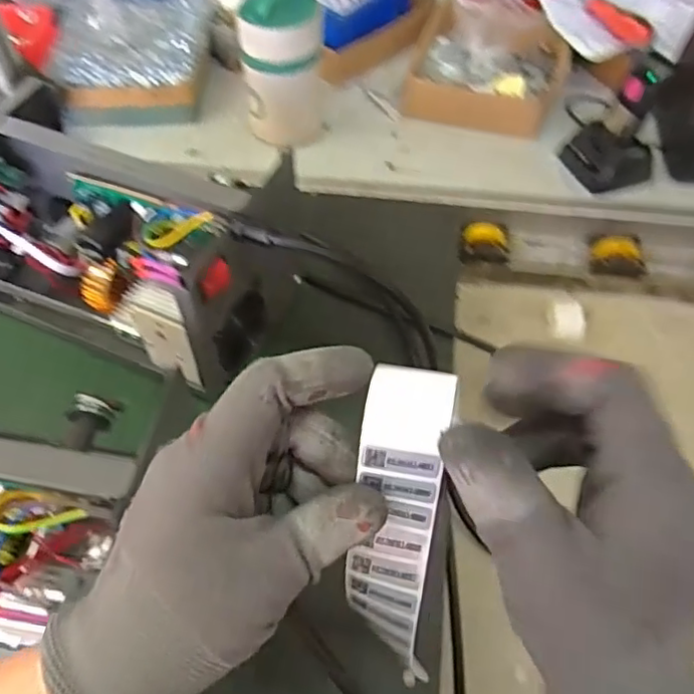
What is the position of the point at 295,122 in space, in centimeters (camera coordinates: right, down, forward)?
(-6.3, -27.8, 73.4)

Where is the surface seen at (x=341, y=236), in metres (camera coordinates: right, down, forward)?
(-0.006, -0.129, 0.700)

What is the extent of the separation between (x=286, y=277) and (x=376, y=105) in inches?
14.15

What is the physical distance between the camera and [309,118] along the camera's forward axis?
739 millimetres

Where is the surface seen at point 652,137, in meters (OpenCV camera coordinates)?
(0.380, -0.263, 0.766)

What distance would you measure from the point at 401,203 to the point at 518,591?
55.1cm

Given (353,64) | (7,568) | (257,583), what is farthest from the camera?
(353,64)

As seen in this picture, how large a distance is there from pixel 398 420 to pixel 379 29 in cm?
77.9

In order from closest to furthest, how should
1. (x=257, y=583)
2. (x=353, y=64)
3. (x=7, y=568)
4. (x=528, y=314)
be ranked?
(x=257, y=583) → (x=7, y=568) → (x=528, y=314) → (x=353, y=64)

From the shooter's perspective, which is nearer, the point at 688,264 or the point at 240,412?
the point at 240,412

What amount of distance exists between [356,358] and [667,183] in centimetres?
65.7

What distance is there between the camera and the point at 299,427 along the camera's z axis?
228 millimetres

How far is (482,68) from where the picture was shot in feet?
2.56

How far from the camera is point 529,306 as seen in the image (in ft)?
2.35

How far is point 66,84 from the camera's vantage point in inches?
27.95

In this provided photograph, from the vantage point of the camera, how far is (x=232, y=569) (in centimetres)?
19.3

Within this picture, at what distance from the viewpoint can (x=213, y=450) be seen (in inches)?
7.89

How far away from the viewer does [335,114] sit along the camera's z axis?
790mm

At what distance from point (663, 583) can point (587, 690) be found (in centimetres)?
4.1

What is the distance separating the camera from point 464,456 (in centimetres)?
19.4

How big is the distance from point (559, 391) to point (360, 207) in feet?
1.69

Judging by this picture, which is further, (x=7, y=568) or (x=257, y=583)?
(x=7, y=568)
